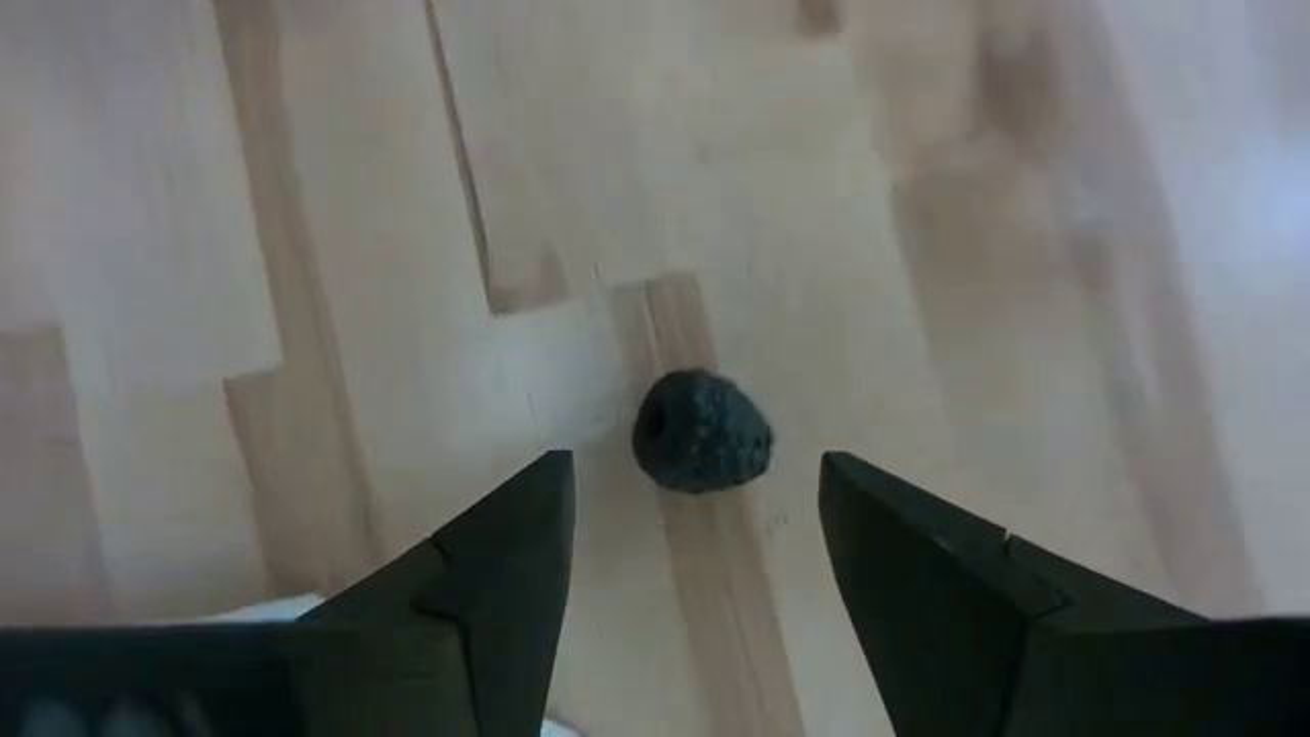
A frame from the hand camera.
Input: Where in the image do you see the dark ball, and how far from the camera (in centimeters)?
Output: (703, 428), 12.1 cm
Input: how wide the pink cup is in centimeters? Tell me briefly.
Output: No pink cup in view, so I can't say.
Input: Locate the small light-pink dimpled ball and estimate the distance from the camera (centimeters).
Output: I don't see any small light-pink dimpled ball in this image.
